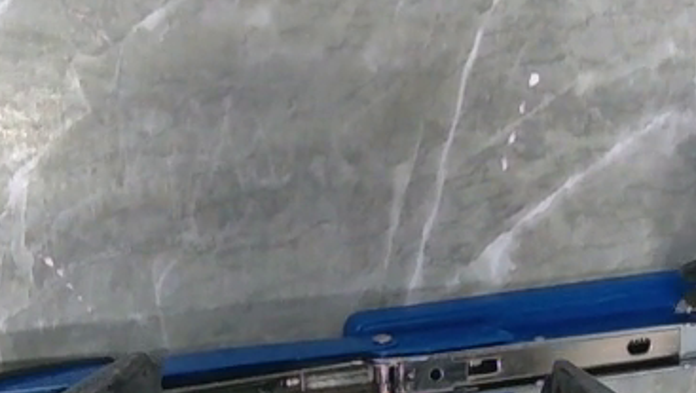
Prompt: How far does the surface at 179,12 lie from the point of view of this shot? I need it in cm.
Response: 24.7

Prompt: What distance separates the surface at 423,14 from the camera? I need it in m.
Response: 0.266

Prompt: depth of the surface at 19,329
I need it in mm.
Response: 242

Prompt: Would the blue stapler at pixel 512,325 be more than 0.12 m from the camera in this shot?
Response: Yep

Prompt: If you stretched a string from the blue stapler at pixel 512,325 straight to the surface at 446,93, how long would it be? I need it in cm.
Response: 7.8

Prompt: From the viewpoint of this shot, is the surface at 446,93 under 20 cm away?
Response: Nope

